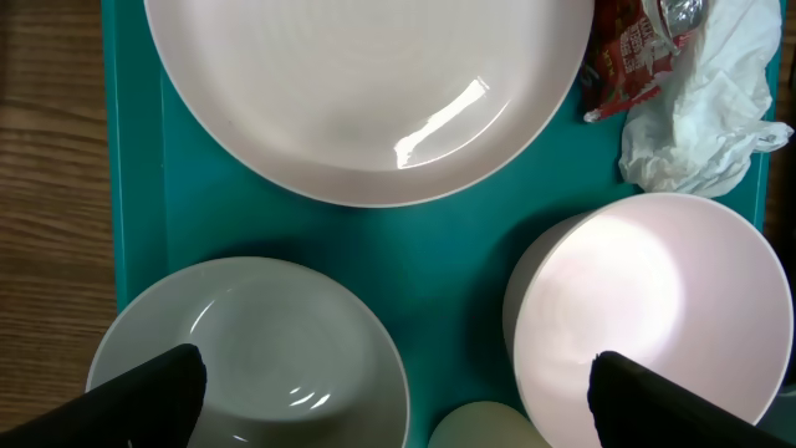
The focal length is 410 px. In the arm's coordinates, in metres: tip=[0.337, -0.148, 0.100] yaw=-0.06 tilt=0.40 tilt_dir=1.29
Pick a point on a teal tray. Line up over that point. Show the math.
Teal tray: at (424, 256)
Where the gripper would land: (378, 281)
Offset right in the image ≈ 0.023 m
Offset up in the image ≈ 0.012 m
Image right, in the arm's axes = (cos(yaw), sin(yaw)) = (cos(-0.06), sin(-0.06)) = (0.998, -0.060)
Image up, in the arm's axes = (-sin(yaw), cos(yaw)) = (0.060, 0.998)
Move = offset right * image right + offset up * image up = 0.023 * (0.998, -0.060) + 0.012 * (0.060, 0.998) = (0.024, 0.011) m
New position = tip + move = (0.337, -0.148) + (0.024, 0.011) = (0.361, -0.137) m
Distance to move = sqrt(0.024^2 + 0.011^2) = 0.026 m
Lined up to begin with (within 0.02 m)? 0.026 >= 0.02, so no
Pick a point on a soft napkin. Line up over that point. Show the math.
Soft napkin: at (694, 135)
Where the gripper would land: (378, 281)
Offset right in the image ≈ 0.136 m
Offset up in the image ≈ 0.069 m
Image right, in the arm's axes = (cos(yaw), sin(yaw)) = (cos(-0.06), sin(-0.06)) = (0.998, -0.060)
Image up, in the arm's axes = (-sin(yaw), cos(yaw)) = (0.060, 0.998)
Move = offset right * image right + offset up * image up = 0.136 * (0.998, -0.060) + 0.069 * (0.060, 0.998) = (0.140, 0.061) m
New position = tip + move = (0.337, -0.148) + (0.140, 0.061) = (0.477, -0.087) m
Distance to move = sqrt(0.140^2 + 0.061^2) = 0.153 m
Lined up to begin with (within 0.02 m)? 0.153 >= 0.02, so no
